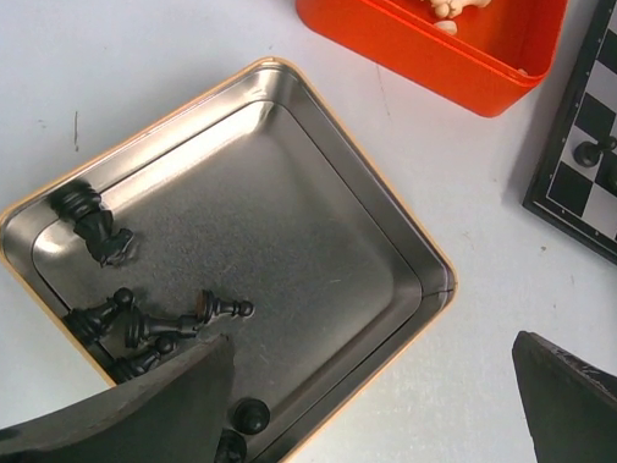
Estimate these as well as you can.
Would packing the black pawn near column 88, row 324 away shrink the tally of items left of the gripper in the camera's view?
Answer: yes
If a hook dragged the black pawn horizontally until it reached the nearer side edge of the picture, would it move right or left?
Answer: left
